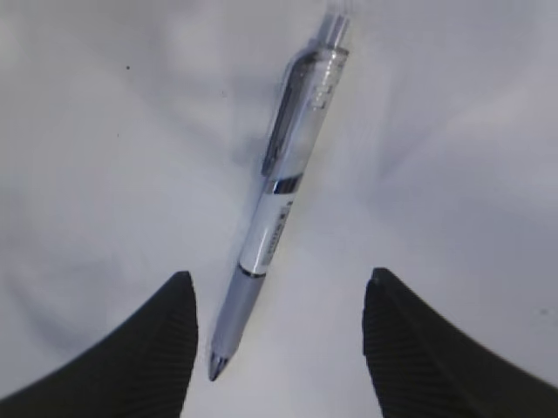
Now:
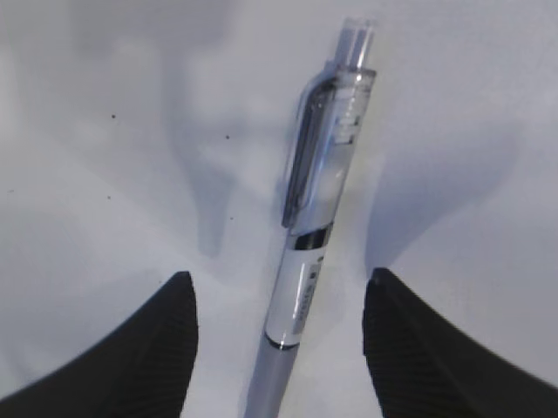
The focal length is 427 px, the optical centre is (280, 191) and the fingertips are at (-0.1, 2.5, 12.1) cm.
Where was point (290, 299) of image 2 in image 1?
[262, 236]
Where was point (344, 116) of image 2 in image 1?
[320, 84]
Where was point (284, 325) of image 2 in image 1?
[255, 257]
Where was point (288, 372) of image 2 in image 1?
[255, 296]
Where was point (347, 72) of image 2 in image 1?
[325, 49]
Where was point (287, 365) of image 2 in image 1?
[255, 290]
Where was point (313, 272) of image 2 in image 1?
[283, 213]
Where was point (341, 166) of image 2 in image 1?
[314, 126]
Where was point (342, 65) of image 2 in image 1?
[322, 43]
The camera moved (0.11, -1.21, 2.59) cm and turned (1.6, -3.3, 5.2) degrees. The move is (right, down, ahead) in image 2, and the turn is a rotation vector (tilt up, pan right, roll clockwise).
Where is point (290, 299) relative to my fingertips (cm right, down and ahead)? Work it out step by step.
In image 1: (262, 236)
Lens distortion: small
Corrected for the turn = (262, 236) rotated by (-1.6, 3.3, -5.2) degrees = (291, 248)
Shift in y = 248 - 299 = -51 px
Pixels from centre = 248 - 191 = 57 px
Depth = (focal length * move down - pixels from centre * move ahead) / shift = (427 * (-1.21) - 57 * 2.59) / (-51) = (-516.67 - 147.63) / (-51) = -664.3 / (-51) = 13.0 cm
Right of the camera = (x - centre x) * depth / focal length = (290 - 280) * 13.0 / 427 = 0.3 cm
Down from the camera = (y - centre y) * depth / focal length = (299 - 191) * 13.0 / 427 = 3.3 cm
From the fingertips = (right, down, depth) - fingertips = (0.3, 3.3, 13.0) - (-0.1, 2.5, 12.1) = (0.4, 0.8, 0.9) cm
Would closing now pinch that exact spot? maybe
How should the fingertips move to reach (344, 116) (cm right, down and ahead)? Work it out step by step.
In image 1: (320, 84)
Lens distortion: small
Corrected for the turn = (320, 84) rotated by (-1.6, 3.3, -5.2) degrees = (335, 92)
Shift in y = 92 - 116 = -24 px
Pixels from centre = 92 - 191 = -99 px
Depth = (focal length * move down - pixels from centre * move ahead) / shift = (427 * (-1.21) - (-99) * 2.59) / (-24) = (-516.67 - (-256.41)) / (-24) = -260.26 / (-24) = 10.8 cm
Right of the camera = (x - centre x) * depth / focal length = (344 - 280) * 10.8 / 427 = 1.6 cm
Down from the camera = (y - centre y) * depth / focal length = (116 - 191) * 10.8 / 427 = -1.9 cm
From the fingertips = (right, down, depth) - fingertips = (1.6, -1.9, 10.8) - (-0.1, 2.5, 12.1) = (1.7, -4.4, -1.3) cm
Would closing now pinch that exact spot? no
